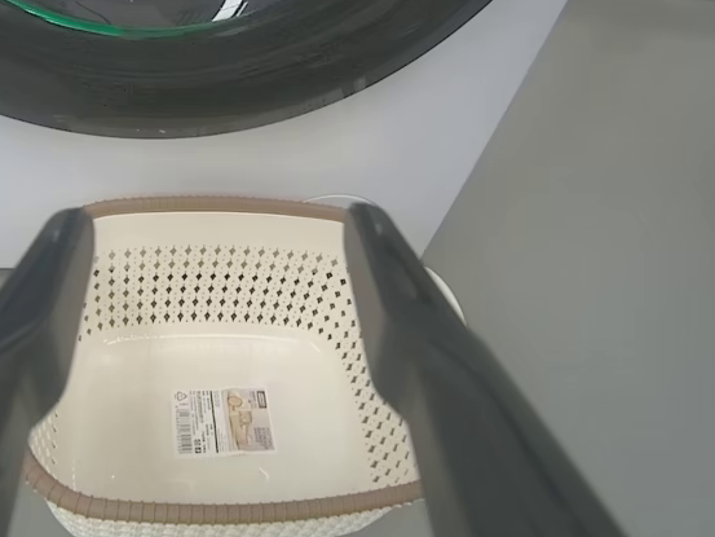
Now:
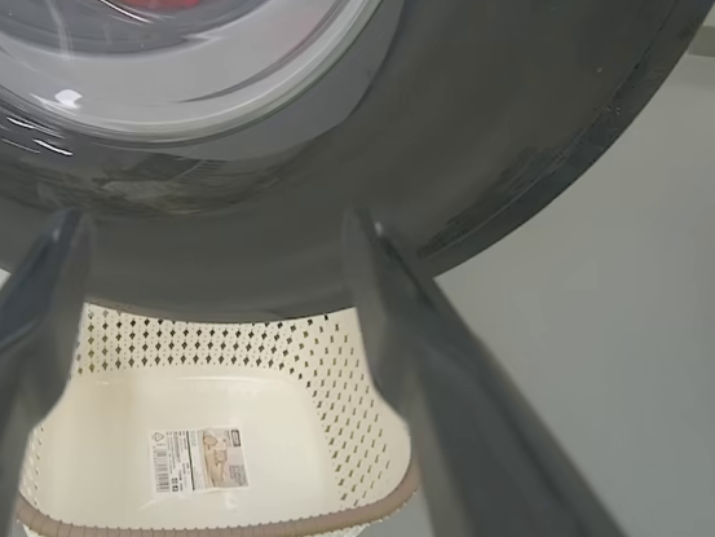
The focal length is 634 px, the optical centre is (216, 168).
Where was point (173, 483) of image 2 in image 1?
[196, 444]
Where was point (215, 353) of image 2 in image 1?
[240, 311]
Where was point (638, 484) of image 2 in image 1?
[678, 456]
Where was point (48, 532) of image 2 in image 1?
[67, 504]
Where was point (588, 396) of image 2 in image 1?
[629, 364]
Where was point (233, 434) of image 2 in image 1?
[259, 395]
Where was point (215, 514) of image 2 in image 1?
[240, 482]
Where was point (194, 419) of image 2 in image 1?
[218, 379]
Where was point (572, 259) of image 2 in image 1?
[613, 220]
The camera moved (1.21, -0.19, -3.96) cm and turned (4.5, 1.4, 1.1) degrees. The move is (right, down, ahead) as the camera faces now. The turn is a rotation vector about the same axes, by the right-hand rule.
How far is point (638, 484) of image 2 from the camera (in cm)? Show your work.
Same point in image 1: (678, 456)
Lens distortion: too large to triangulate
Depth ≈ 60.9 cm
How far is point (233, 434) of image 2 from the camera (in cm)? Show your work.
Same point in image 1: (259, 395)
Lens distortion: small
With the camera's turn undone = (259, 395) rotated by (-4.5, -1.4, -1.1) degrees = (250, 452)
Parallax in y = 452 − 434 = 18 px
Pixels from centre = 452 − 168 = 284 px
Depth = (focal length × move down − pixels from centre × move ahead) / parallax = (634 × (-0.19) − 284 × (-3.96)) / 18 = (-120.46 − (-1124.64)) / 18 = 1004.18 / 18 = 55.8 cm
